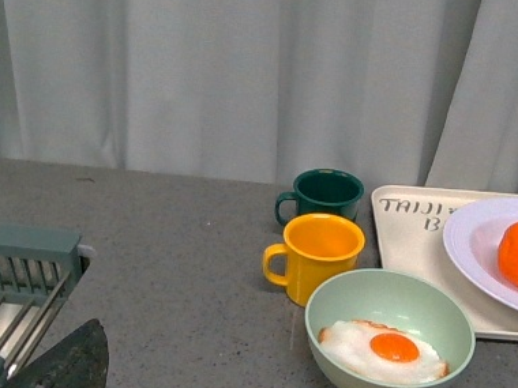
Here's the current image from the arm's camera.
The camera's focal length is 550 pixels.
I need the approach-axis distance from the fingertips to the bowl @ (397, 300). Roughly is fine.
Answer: 31 cm
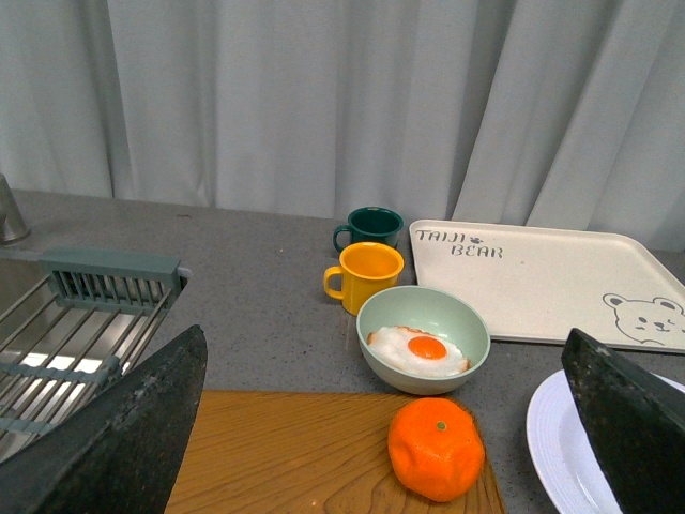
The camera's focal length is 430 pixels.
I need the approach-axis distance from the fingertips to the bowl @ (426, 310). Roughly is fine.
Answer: 31 cm
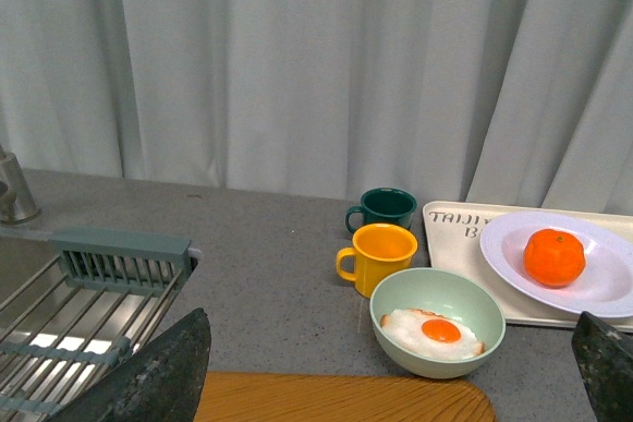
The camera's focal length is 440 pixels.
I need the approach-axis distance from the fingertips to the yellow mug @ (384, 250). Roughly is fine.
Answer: 38 cm
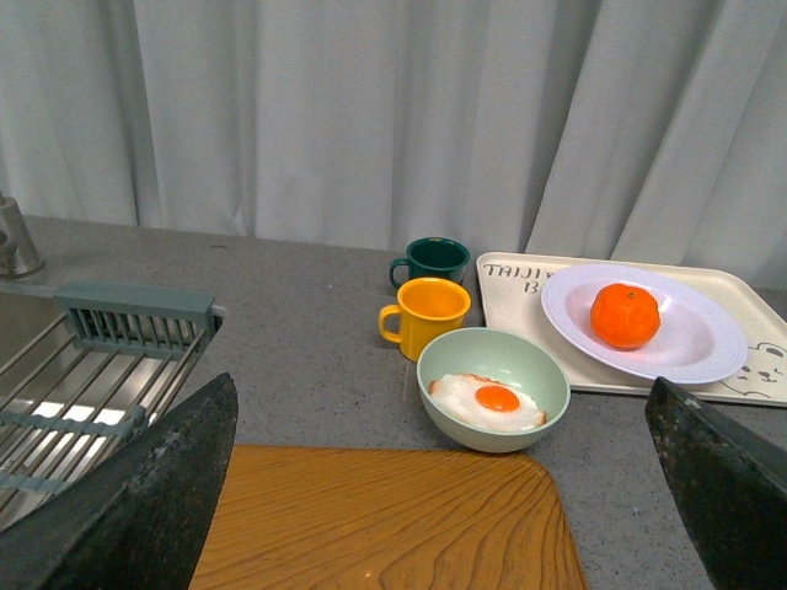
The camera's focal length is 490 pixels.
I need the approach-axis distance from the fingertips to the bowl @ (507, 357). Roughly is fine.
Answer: 31 cm
